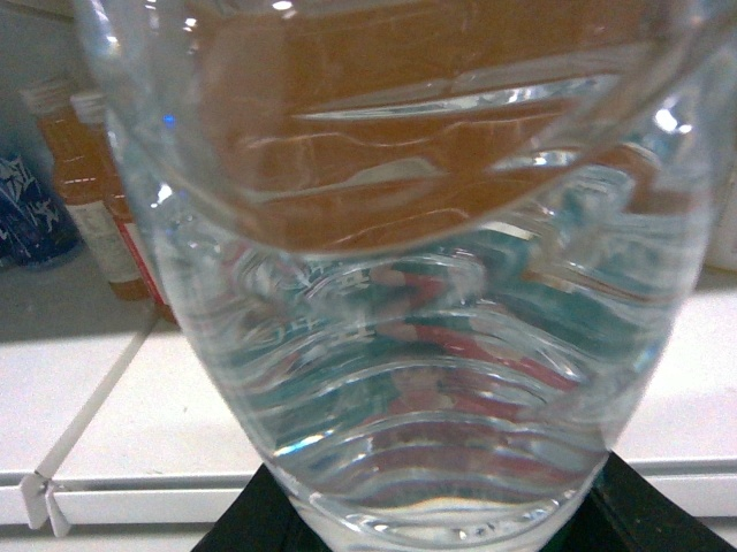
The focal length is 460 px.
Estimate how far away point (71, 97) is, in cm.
33.4
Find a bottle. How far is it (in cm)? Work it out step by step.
Pixel: (77, 167)
Opposite edges: (43, 80), (122, 298)
Size in pixels = √((122 − 43)² + (298 − 80)²) = 232 px
True size ≈ 19.7 cm
Distance = focal length × true size ÷ size in pixels = 460 × 19.7 ÷ 232 = 39.1 cm
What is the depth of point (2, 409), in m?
0.350
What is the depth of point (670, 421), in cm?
26.5
